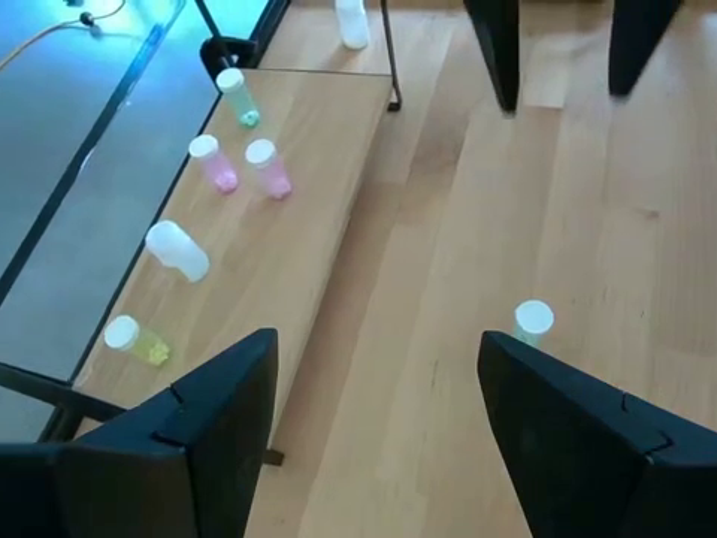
If a wipe transition reveals the image starting from the left edge, is the gripper revealed after or before the yellowish bottle at pixel column 130, row 338?
after

Which half of the photo would a careless crop have to discard to lose the yellowish bottle at pixel column 130, row 338, left or right?
left

Which half, bottom or top, does the white bottle at pixel column 171, row 244 occupy after the frame is given a three-quarter turn clockwise?
bottom

